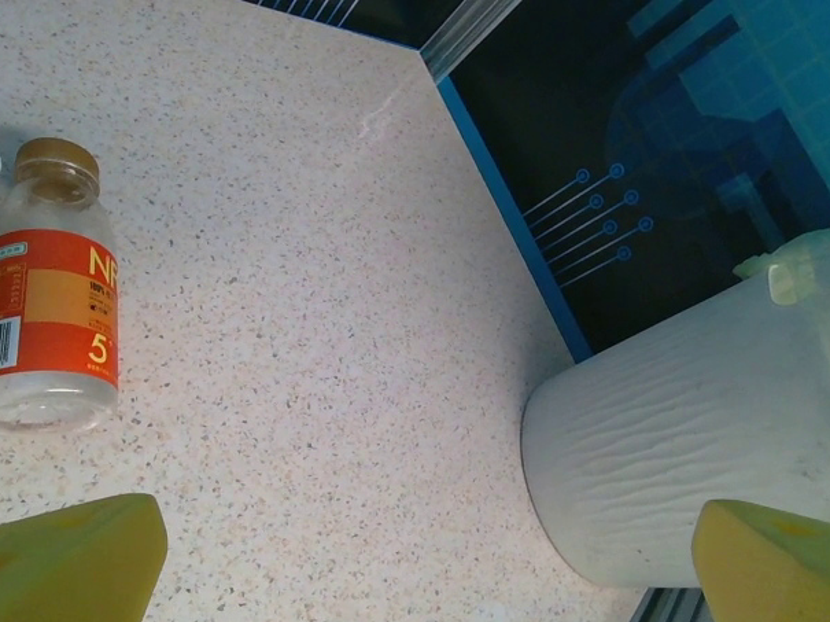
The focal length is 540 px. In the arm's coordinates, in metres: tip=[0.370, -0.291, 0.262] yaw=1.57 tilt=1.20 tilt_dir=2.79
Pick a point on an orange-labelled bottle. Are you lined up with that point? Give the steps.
Orange-labelled bottle: at (50, 309)
Spot straight below the gripper: (79, 620)
Offset right in the image ≈ -0.065 m
Offset up in the image ≈ 0.116 m
Image right, in the arm's axes = (cos(yaw), sin(yaw)) = (cos(1.57), sin(1.57)) = (0.001, 1.000)
Image up, in the arm's axes = (-sin(yaw), cos(yaw)) = (-1.000, 0.001)
Move = offset right × image right + offset up × image up = -0.065 × (0.001, 1.000) + 0.116 × (-1.000, 0.001) = (-0.116, -0.065) m
Target = tip + move = (0.370, -0.291) + (-0.116, -0.065) = (0.254, -0.356) m
Length of the move = √((-0.116)² + (-0.065)²) = 0.133 m
Lined up (within 0.02 m)? 0.133 ≥ 0.02, so no
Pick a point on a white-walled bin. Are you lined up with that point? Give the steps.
White-walled bin: at (667, 453)
Spot straight below the gripper: (79, 620)
Offset right in the image ≈ 0.331 m
Offset up in the image ≈ 0.126 m
Image right, in the arm's axes = (cos(yaw), sin(yaw)) = (cos(1.57), sin(1.57)) = (0.001, 1.000)
Image up, in the arm's axes = (-sin(yaw), cos(yaw)) = (-1.000, 0.001)
Move = offset right × image right + offset up × image up = 0.331 × (0.001, 1.000) + 0.126 × (-1.000, 0.001) = (-0.126, 0.331) m
Target = tip + move = (0.370, -0.291) + (-0.126, 0.331) = (0.244, 0.040) m
Length of the move = √((-0.126)² + 0.331²) = 0.354 m
Lined up (within 0.02 m)? 0.354 ≥ 0.02, so no
